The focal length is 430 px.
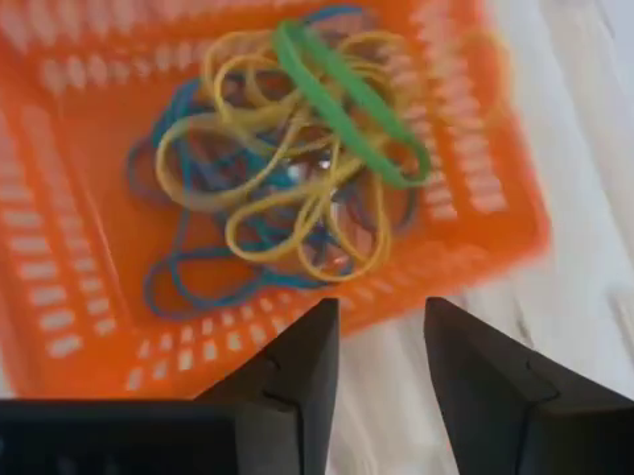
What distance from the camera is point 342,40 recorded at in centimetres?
18.0

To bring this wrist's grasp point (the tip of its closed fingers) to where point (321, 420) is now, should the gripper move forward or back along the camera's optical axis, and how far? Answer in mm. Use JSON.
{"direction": "back", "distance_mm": 32}

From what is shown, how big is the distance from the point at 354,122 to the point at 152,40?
0.275 feet

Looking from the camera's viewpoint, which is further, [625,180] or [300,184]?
[625,180]

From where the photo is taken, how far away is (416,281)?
0.540ft

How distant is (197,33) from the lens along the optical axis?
17.3 centimetres

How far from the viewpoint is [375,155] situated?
164 mm

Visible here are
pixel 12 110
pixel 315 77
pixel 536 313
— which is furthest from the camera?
pixel 536 313

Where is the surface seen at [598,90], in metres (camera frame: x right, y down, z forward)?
(0.150, -0.078, 0.217)

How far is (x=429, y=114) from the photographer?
0.573 feet

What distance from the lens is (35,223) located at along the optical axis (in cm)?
12.3

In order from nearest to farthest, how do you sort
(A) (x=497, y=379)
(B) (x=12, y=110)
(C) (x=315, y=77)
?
(A) (x=497, y=379)
(B) (x=12, y=110)
(C) (x=315, y=77)

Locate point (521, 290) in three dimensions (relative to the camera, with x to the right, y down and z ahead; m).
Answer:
(0.096, 0.025, 0.195)

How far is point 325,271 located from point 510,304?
0.091 m

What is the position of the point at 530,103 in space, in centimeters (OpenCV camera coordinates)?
(10.7, -6.7, 20.7)

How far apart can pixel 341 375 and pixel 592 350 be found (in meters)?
0.128

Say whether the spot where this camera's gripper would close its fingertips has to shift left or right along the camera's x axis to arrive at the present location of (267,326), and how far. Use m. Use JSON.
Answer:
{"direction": "left", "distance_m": 0.036}

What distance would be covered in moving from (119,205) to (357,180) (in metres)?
0.091

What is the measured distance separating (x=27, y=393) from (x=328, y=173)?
0.116 meters

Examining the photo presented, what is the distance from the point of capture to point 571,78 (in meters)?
0.214

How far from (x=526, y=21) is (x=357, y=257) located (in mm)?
154

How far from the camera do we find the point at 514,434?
0.061m

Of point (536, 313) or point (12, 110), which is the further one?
point (536, 313)

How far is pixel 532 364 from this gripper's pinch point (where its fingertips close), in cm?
4.4

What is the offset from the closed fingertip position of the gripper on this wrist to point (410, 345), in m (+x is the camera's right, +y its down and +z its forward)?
(0.023, 0.027, 0.073)

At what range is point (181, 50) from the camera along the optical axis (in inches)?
6.73

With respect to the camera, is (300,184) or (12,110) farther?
(300,184)
